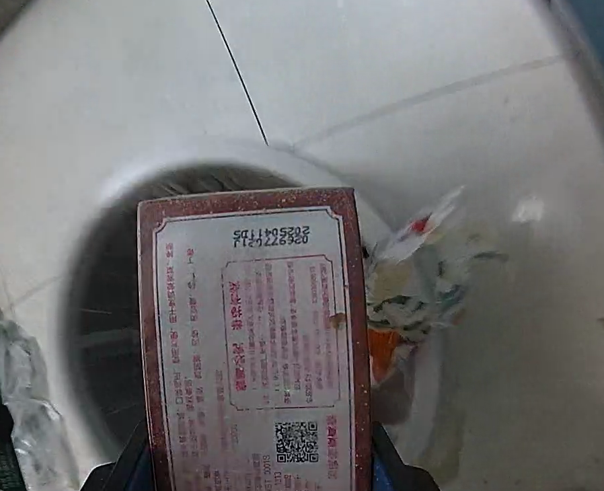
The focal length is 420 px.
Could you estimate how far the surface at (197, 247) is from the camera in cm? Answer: 10.9
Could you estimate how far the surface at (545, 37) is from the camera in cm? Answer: 34.6
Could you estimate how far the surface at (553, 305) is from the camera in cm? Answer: 35.3
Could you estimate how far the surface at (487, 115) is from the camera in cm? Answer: 37.1
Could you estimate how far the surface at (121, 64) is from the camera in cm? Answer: 50.2
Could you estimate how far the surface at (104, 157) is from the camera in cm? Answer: 51.0
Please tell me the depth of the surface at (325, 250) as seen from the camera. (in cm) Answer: 11.1
